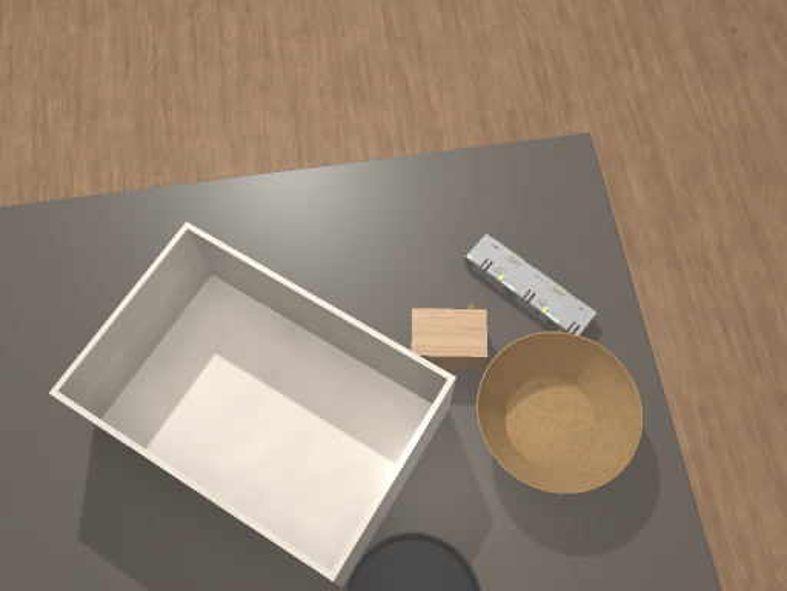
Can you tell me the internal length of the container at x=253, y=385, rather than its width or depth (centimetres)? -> approximately 29 cm
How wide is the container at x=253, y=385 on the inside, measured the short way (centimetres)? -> approximately 19 cm
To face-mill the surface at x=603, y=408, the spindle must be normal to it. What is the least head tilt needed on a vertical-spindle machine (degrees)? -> approximately 50 deg
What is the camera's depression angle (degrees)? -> approximately 67 deg
